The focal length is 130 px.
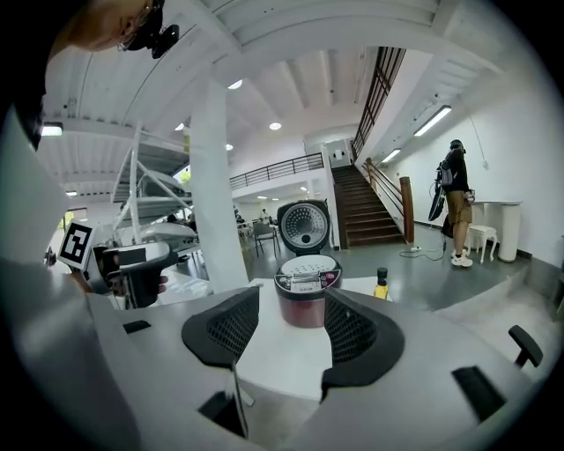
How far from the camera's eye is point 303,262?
63.3 cm

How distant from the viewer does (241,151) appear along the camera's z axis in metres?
6.112

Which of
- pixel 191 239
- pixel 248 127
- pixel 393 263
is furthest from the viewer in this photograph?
pixel 248 127

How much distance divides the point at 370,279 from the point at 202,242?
46.20 inches

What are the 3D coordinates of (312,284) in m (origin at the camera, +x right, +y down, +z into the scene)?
(0.069, 0.175, 0.362)

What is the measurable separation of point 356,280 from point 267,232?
2.349 m

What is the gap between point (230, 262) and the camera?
0.990m

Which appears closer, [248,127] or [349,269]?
[349,269]

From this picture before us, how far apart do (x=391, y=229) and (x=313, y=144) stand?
5017mm

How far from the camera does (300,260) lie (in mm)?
640

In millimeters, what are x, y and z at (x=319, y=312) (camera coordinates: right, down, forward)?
(90, 261, 344)

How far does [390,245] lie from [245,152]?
702.4cm

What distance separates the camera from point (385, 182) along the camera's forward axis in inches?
118.30

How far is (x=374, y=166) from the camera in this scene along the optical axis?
3407 millimetres

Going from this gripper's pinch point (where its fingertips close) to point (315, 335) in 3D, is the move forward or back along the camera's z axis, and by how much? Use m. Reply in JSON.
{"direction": "forward", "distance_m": 0.261}

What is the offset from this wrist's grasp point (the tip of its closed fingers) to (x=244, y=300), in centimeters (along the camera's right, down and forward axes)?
(-2.5, 0.2, -2.2)

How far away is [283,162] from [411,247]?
5875mm

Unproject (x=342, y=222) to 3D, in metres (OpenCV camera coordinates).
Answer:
(1.029, -0.030, 2.445)

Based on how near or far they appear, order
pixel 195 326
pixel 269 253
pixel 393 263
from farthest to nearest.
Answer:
pixel 269 253
pixel 393 263
pixel 195 326

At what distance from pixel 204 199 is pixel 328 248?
2.471 m

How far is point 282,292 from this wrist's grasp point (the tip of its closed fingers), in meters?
0.301

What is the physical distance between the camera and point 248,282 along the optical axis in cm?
114.2

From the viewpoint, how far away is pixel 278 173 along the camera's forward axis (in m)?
6.214

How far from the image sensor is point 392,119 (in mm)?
1760

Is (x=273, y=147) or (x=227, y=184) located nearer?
(x=227, y=184)

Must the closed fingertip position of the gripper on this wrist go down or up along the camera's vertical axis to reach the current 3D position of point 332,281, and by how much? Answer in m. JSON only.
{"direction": "down", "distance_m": 0.116}

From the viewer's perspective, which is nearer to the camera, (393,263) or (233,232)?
(233,232)
